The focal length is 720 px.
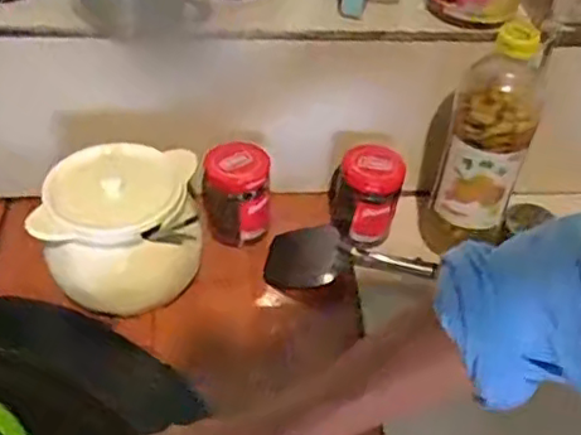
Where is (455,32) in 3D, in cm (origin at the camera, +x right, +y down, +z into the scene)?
(17.3, -19.4, 74.8)

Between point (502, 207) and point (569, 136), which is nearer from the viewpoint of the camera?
point (502, 207)

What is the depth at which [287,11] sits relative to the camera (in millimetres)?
813

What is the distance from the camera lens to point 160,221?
2.066 ft

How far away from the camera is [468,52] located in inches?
28.53

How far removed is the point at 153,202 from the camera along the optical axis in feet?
2.09

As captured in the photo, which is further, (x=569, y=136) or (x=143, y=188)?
(x=569, y=136)

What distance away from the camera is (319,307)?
75.8 centimetres

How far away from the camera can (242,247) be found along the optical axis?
0.76m

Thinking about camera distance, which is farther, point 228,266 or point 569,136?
point 569,136

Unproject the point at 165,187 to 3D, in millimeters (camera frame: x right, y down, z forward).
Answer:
(-111, -27, 647)

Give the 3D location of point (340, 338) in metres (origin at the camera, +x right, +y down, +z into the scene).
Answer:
(0.054, 0.130, 0.762)

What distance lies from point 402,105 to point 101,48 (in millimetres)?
320

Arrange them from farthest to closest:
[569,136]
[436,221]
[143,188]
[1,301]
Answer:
[569,136] → [436,221] → [1,301] → [143,188]

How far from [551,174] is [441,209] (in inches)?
9.69

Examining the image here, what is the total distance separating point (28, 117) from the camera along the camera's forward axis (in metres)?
0.74

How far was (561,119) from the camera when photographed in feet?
2.75

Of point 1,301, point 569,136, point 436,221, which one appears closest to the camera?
point 1,301

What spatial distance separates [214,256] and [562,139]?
45.2 cm

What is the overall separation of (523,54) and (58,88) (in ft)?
1.55

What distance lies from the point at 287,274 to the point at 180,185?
176 mm

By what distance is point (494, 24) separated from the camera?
70.8 cm

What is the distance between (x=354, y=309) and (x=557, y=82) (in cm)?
33.8
